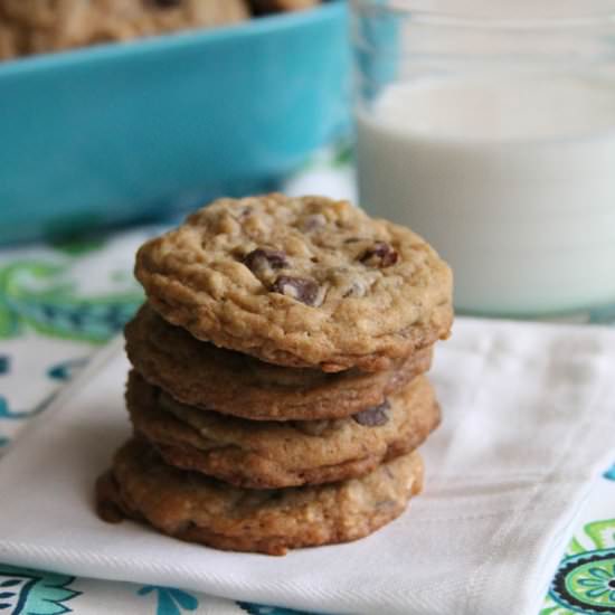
(1) The top cookie located at <299, 282> is less than 61 centimetres from camera, true? Return a boolean.
Solution: True
(2) Distance, the bottom cookie located at <251, 507> to the top cookie located at <299, 282>?
Solution: 5.5 centimetres
(3) How far into the scene is the chocolate chip located at <296, 289>, counting from the camera?
Solution: 41.0 centimetres
(4) Report the depth value at point <565, 198>.
Solution: 54.4 centimetres
(5) distance from camera to the bottom cookie located at <251, 507>?
Solution: 42.1 centimetres
(6) Depth reading at the stack of cookies?
Solution: 40.8 centimetres
(7) How far is point <277, 253> from me, looking through this camera?
Solution: 42.2 centimetres
(8) the depth at point <34, 450>?
Solution: 45.3 centimetres
